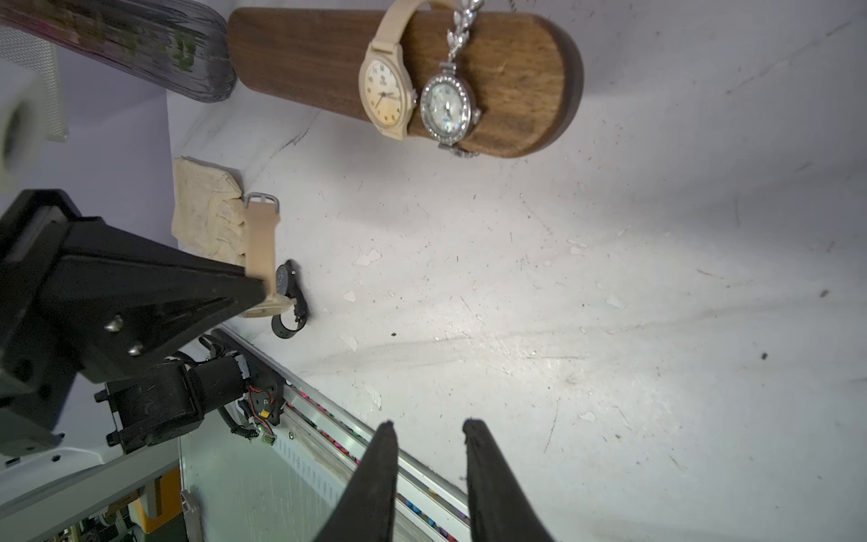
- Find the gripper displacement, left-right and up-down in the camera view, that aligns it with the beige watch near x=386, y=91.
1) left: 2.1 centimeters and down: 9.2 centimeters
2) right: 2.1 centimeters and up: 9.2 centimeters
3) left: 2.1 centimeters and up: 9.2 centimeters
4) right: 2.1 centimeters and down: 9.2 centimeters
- 3
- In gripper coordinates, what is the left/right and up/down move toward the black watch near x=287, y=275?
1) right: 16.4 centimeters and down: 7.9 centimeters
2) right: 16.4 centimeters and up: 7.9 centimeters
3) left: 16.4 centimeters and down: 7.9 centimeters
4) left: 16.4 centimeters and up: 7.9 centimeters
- 3
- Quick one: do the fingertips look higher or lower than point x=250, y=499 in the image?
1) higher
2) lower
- 1
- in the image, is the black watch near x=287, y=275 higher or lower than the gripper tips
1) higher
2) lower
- 1
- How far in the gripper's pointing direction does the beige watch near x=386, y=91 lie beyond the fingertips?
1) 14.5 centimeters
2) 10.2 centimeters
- 2
